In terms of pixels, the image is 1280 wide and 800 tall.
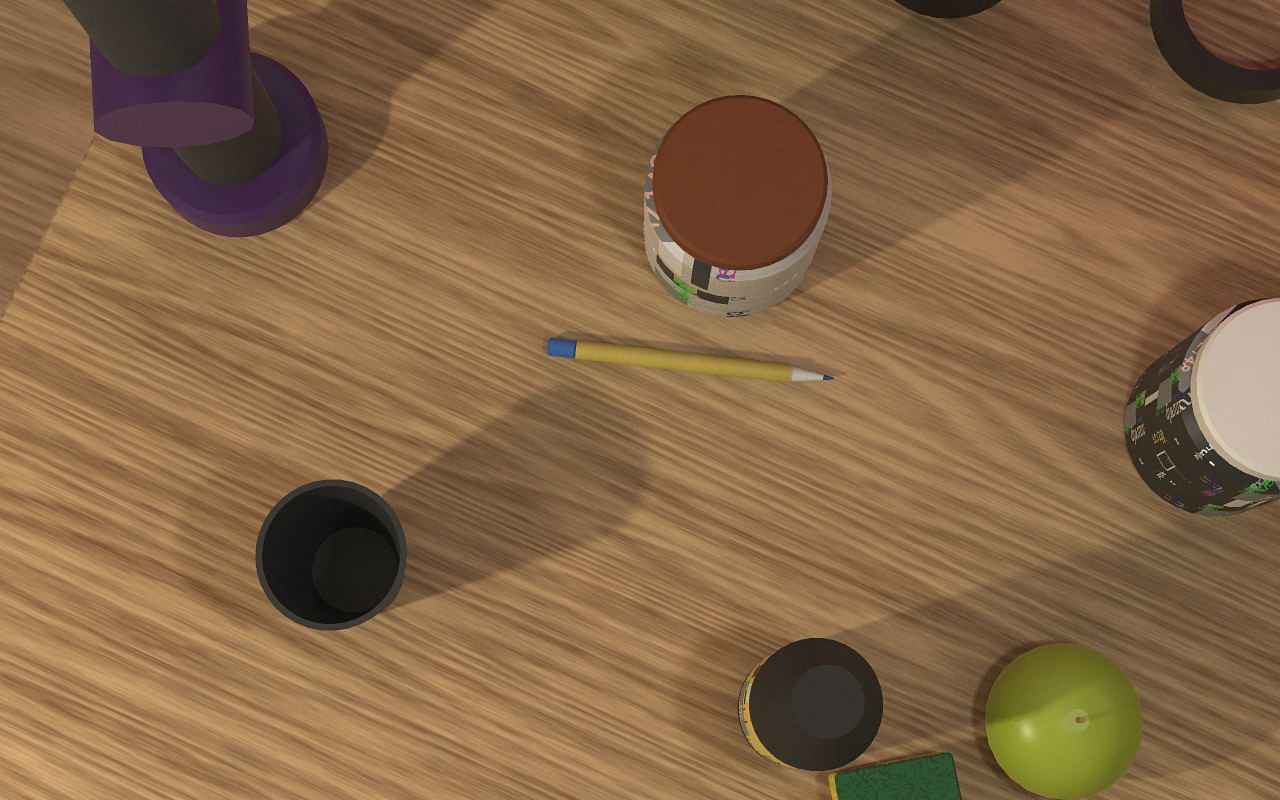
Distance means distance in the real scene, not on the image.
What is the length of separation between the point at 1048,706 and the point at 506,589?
26.6 cm

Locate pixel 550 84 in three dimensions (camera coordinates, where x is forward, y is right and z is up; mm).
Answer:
(1125, -45, 160)

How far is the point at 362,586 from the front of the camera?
1.081 meters

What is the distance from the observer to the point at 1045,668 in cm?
102.4

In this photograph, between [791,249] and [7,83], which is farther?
[7,83]

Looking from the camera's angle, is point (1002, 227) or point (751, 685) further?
point (1002, 227)

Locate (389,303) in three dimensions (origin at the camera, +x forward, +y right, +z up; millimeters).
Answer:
(1107, -125, 48)

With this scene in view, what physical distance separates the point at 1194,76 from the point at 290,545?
50.4 centimetres

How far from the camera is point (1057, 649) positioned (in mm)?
1034

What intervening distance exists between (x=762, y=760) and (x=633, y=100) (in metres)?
0.336

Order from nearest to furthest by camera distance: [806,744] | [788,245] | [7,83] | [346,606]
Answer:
[806,744] < [788,245] < [346,606] < [7,83]

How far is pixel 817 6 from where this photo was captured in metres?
1.132

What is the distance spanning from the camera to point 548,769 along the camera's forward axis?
1072 mm

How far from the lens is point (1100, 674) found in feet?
3.349

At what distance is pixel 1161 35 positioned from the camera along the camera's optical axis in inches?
44.04

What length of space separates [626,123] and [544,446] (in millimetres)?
170

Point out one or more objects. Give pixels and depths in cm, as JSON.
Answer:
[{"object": "bottle", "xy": [811, 705], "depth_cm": 90.5}, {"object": "jar", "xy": [735, 205], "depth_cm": 100.1}]

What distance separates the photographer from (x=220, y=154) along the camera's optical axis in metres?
1.026
